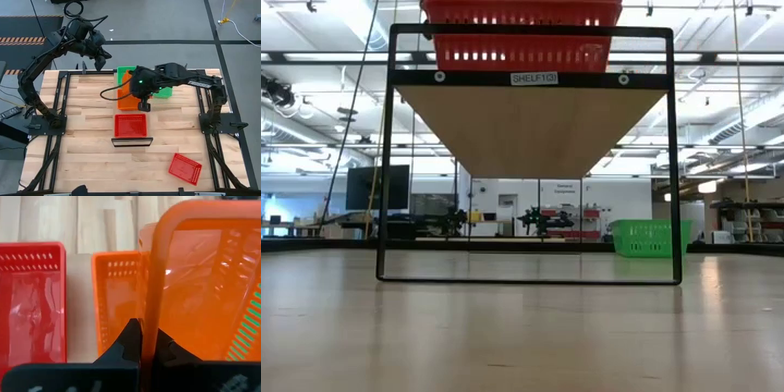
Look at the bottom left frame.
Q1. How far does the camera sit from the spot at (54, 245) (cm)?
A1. 19.4 cm

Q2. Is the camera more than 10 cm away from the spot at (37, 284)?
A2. Yes

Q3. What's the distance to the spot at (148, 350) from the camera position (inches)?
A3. 2.6 in

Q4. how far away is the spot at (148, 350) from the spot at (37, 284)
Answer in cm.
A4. 22.6 cm

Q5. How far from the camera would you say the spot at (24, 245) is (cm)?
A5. 18.9 cm

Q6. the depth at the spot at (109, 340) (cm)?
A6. 24.1 cm

